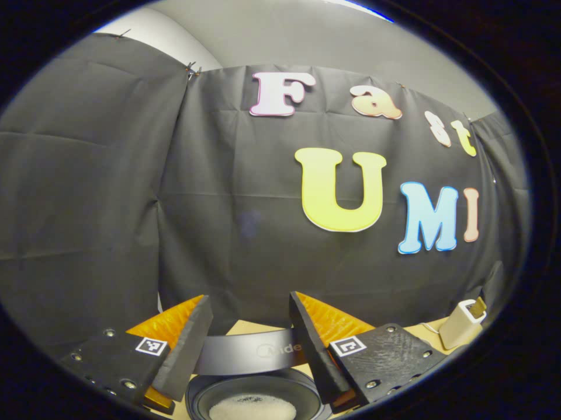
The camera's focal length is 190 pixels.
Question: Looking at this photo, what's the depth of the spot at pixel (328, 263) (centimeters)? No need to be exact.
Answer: Somewhere near 62 cm.

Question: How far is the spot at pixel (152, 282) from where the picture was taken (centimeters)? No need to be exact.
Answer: The spot at pixel (152, 282) sits about 57 cm away.

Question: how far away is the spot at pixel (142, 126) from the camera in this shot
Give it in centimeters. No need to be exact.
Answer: Close to 53 cm.

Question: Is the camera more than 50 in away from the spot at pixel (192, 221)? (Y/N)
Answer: N.

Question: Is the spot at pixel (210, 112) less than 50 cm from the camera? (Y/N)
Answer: N.

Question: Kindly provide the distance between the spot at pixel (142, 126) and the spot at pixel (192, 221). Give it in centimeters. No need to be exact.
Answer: Roughly 50 cm in a straight line.

